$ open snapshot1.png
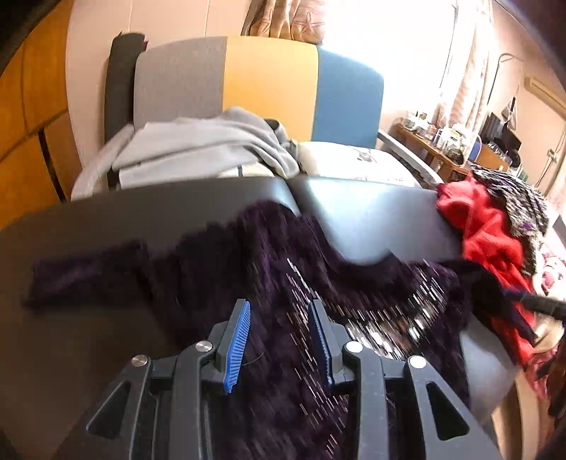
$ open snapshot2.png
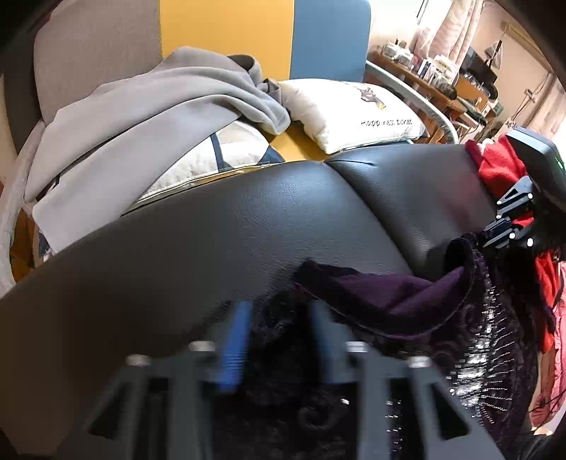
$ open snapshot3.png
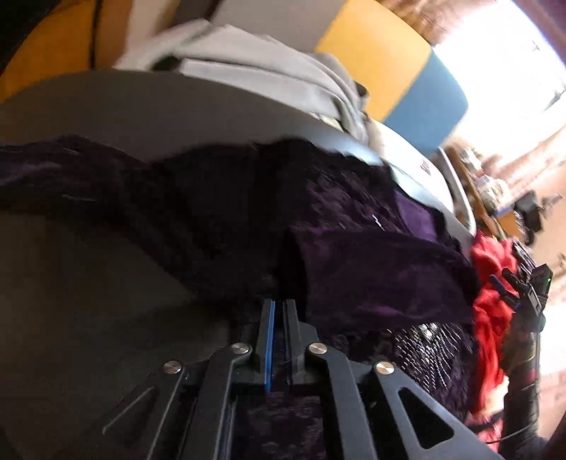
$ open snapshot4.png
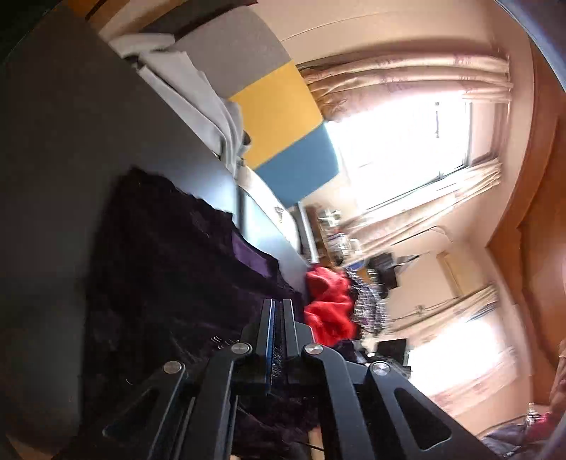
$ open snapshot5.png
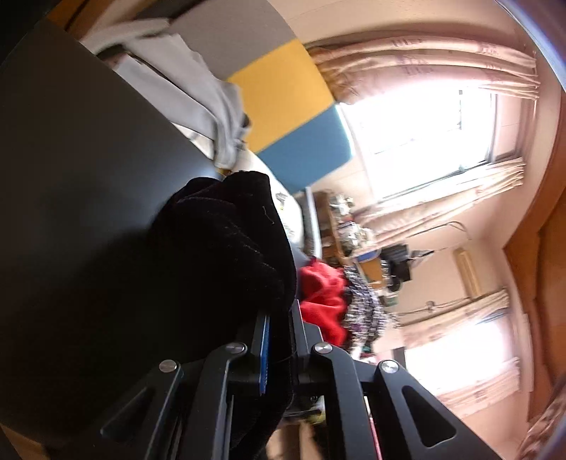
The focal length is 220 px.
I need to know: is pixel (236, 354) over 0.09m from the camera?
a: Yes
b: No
b: No
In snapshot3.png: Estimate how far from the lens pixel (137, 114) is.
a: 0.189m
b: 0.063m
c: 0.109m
a: 0.189m
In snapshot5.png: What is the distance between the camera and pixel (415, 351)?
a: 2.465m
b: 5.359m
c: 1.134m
a: 2.465m
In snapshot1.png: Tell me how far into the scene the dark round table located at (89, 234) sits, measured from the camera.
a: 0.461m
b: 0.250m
b: 0.250m
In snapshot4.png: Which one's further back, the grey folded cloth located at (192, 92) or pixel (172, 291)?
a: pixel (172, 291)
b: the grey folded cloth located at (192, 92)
b: the grey folded cloth located at (192, 92)
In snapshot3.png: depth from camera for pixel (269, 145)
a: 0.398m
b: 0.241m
b: 0.241m
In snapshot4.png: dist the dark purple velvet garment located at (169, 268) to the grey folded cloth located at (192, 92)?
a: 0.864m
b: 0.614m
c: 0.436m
b: 0.614m
